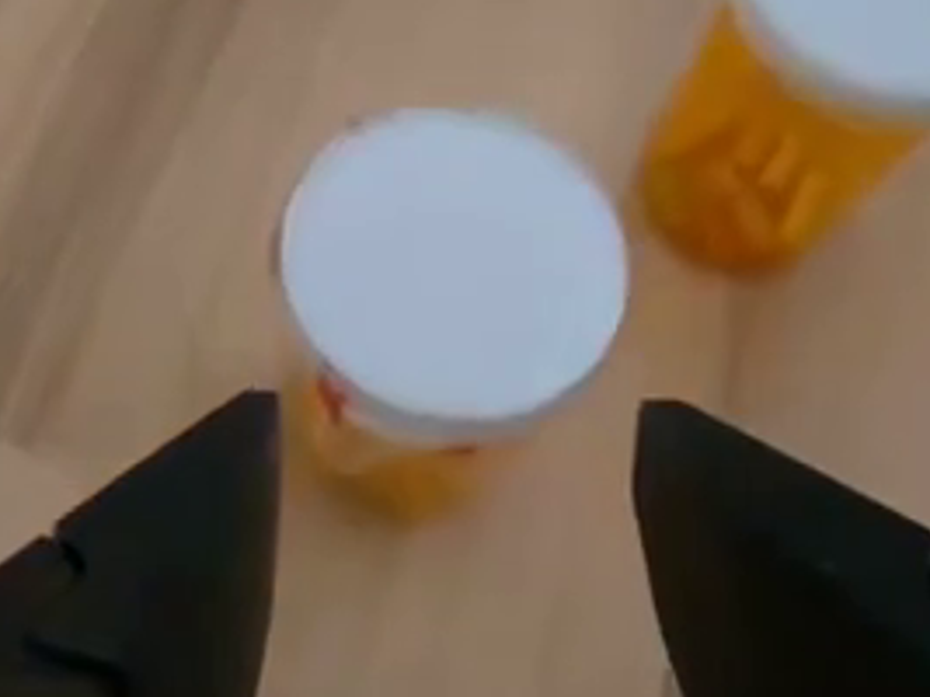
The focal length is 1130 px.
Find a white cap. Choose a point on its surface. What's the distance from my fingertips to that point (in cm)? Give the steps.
Where the fingertips would meet: pixel (478, 462), depth ≈ 11.0 cm
White cap: pixel (454, 256), depth ≈ 14.1 cm
Ahead = object depth - fingertip depth = 14.1 - 11.0 = 3.1 cm
Right of the fingertips ≈ 0.0 cm
Down from the fingertips ≈ -2.0 cm
Straight-line distance = √(ahead² + right² + down²) = √(3.1² + 0.0² + (-2.0)²) = 3.7 cm
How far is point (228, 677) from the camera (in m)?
0.085
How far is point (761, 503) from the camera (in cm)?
8.1
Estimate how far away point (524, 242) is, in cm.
14.2
